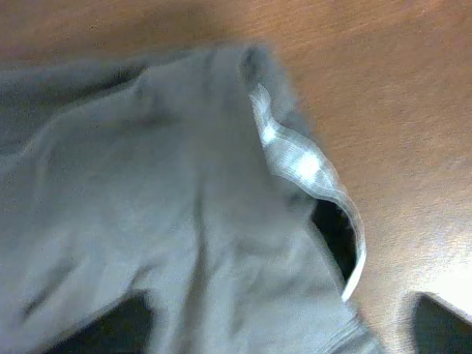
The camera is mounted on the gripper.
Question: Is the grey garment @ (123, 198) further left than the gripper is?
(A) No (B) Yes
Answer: B

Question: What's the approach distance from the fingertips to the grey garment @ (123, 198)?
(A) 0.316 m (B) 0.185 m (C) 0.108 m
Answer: C

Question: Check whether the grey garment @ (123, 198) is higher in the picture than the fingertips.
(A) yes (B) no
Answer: A

